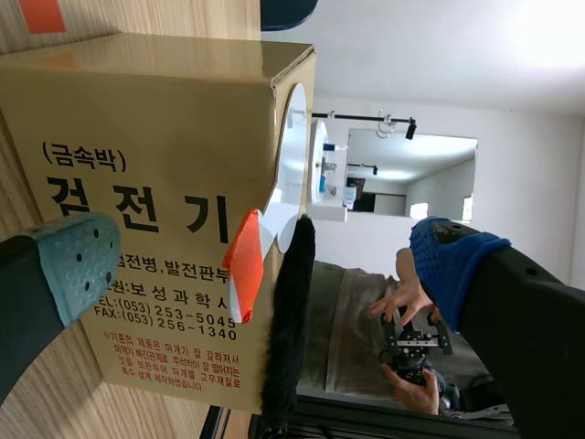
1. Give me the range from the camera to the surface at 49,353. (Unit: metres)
I'd say 0.165 m.
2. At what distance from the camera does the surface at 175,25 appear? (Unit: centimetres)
Somewhere near 25.1 cm.
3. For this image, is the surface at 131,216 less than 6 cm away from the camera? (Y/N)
N.
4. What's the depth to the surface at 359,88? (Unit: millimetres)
Roughly 2235 mm.
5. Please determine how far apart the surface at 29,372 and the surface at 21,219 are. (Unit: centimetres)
It comes to 6.9 cm.
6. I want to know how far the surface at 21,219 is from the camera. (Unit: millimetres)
I'd say 143 mm.
